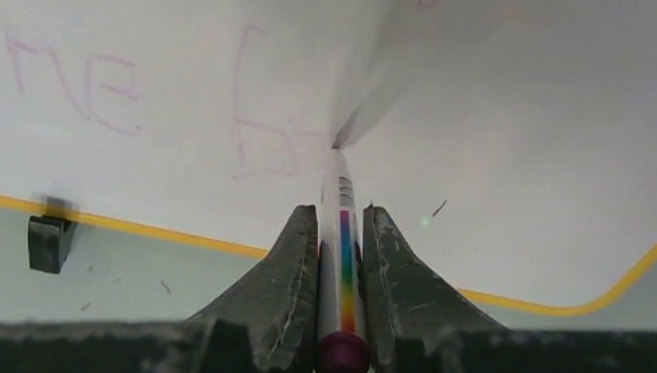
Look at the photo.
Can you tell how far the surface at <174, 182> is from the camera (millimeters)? 248 mm.
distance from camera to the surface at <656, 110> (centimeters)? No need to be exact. 21 cm.
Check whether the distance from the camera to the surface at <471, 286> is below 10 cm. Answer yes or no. No.
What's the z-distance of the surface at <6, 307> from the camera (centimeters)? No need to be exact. 28 cm.
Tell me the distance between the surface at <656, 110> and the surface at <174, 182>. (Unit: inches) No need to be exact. 7 in.
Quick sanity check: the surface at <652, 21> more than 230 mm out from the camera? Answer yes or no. No.
